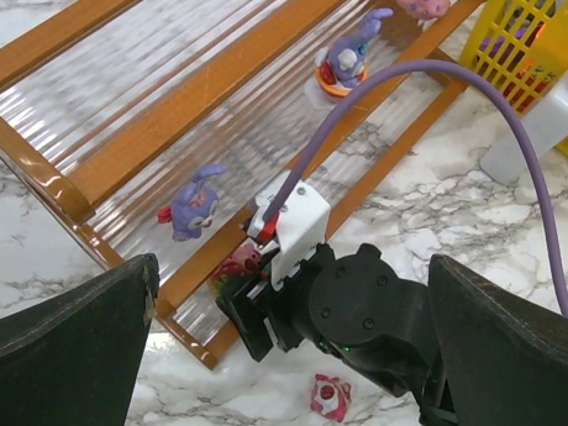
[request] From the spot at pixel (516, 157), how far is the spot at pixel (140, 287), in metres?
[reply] 0.537 m.
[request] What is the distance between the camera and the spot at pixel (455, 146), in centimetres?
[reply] 62.8 cm.
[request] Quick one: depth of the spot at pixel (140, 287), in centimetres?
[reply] 14.0 cm.
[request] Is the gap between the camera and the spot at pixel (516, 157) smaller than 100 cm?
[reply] Yes.
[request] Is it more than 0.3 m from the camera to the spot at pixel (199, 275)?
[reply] Yes.
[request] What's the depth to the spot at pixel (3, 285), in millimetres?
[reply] 507 mm.
